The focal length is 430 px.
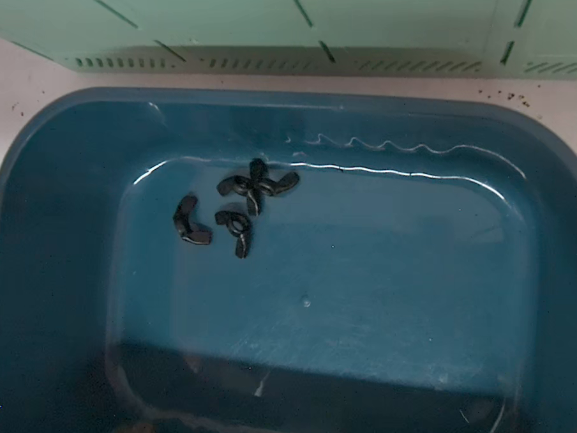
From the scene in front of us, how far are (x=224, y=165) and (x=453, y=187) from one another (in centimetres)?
12.3

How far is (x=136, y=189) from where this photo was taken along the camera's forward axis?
0.264m

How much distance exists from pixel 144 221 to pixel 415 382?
6.64 inches

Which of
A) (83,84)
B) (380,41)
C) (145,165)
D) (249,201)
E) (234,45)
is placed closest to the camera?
(380,41)

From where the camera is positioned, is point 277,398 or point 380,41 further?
point 277,398

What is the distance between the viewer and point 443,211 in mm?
204

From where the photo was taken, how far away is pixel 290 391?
0.228 m

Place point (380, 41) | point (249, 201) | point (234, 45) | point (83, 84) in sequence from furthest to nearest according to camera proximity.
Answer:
point (83, 84) → point (249, 201) → point (234, 45) → point (380, 41)

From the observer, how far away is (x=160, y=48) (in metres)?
0.230

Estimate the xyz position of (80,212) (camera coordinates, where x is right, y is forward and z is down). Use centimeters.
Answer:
(-10.4, 25.0, -0.2)

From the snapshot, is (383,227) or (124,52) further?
(124,52)

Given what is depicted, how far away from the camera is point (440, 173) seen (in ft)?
0.670

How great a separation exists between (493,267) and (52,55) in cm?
25.5

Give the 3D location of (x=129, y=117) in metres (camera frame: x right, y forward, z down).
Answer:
(-0.070, 0.215, -0.043)

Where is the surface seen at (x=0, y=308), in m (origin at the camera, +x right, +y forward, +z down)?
(-0.124, 0.220, 0.038)

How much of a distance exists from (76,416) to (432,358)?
0.588 ft

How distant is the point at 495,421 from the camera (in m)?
0.192

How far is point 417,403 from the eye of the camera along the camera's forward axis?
8.09 inches

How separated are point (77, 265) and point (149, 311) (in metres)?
0.042

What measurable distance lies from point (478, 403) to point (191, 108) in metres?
0.182

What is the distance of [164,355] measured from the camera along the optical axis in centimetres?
25.4

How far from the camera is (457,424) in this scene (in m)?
0.199

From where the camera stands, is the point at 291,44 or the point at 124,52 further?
the point at 124,52
